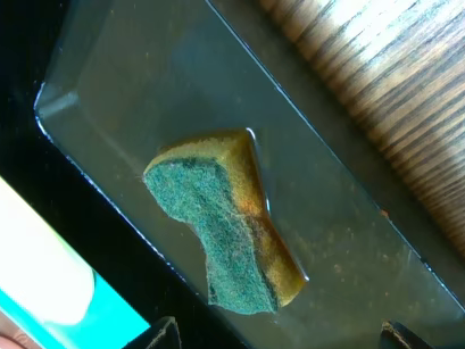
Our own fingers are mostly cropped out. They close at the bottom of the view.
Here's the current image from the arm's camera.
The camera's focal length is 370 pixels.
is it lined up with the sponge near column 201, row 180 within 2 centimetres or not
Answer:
no
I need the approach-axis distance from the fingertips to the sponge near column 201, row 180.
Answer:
approx. 8.1 centimetres
